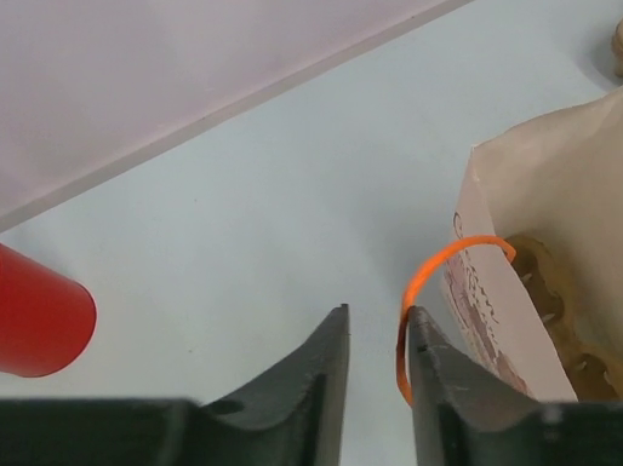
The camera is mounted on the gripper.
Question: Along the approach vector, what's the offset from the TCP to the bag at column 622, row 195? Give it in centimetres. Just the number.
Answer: 15.8

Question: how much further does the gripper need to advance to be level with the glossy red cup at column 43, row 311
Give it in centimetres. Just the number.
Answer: 14.9

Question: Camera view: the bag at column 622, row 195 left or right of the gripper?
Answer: right

